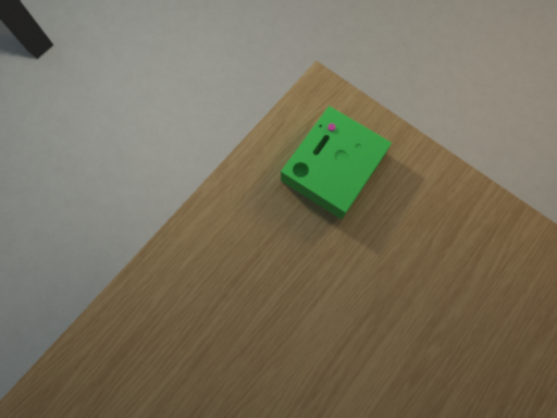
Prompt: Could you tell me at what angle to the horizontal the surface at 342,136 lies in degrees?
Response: about 0°

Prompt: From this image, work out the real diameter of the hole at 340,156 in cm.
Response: about 3.3 cm

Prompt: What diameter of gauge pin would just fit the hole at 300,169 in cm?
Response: about 4.0 cm

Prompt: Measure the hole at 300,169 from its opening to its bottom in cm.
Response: about 2.8 cm

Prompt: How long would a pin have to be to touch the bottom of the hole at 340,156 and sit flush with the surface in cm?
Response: about 0.5 cm

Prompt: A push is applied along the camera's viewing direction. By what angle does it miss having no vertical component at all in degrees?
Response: about 73°

